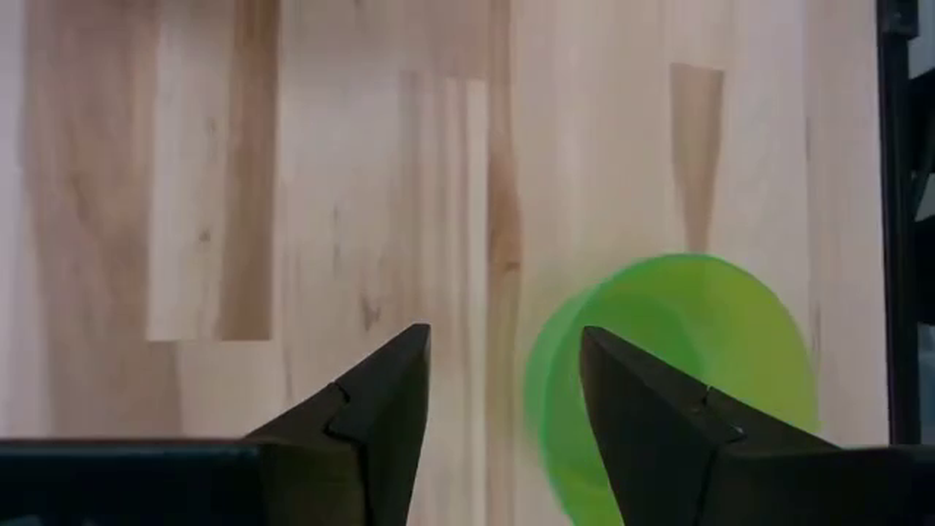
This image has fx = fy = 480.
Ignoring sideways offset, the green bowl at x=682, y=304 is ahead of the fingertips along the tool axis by 11 centimeters.
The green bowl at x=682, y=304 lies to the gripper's right.
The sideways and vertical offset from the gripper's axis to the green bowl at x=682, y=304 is 9 centimeters right and 4 centimeters down.
